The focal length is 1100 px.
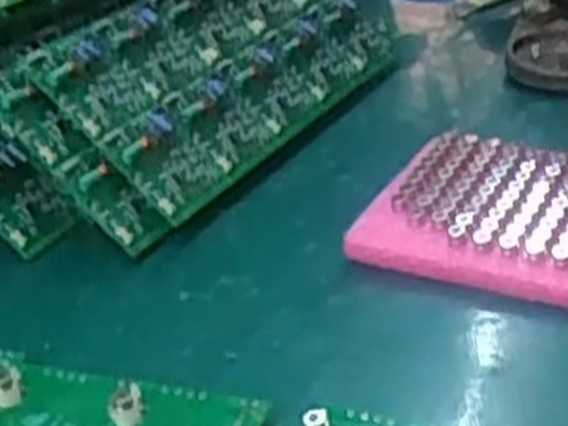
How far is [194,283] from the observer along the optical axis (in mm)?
501

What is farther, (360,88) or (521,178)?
(360,88)

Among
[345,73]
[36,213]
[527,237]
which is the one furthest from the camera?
[345,73]

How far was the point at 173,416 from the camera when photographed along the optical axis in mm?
413

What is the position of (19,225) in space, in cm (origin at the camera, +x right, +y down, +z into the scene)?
(-12.3, 0.6, 53.0)

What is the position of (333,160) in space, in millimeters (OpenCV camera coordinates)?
(26, -28, 577)

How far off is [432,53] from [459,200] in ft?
0.651

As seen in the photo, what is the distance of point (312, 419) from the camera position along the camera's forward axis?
1.267 feet

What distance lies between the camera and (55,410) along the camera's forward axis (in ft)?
1.389

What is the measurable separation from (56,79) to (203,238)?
0.331 feet

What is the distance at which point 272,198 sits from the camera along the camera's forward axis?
1.814 ft

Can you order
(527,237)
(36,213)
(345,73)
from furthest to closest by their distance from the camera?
(345,73), (36,213), (527,237)

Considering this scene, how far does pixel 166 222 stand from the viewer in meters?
0.527

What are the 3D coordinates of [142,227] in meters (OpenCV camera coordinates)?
(-0.065, 0.007, 0.522)

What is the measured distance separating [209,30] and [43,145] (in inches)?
4.76

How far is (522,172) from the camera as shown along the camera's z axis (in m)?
0.520

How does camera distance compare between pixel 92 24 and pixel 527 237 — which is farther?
pixel 92 24

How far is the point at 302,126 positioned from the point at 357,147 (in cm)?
3.2

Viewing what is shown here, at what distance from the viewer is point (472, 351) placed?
43.6cm

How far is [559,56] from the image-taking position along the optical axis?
0.638 meters

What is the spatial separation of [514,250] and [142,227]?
0.569ft

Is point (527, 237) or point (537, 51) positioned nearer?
point (527, 237)

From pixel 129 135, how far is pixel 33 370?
0.431ft
